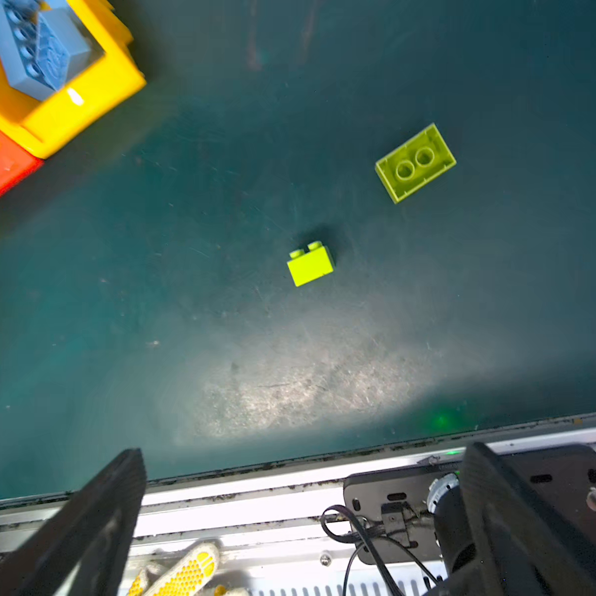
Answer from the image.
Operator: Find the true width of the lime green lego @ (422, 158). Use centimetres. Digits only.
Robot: 3.3
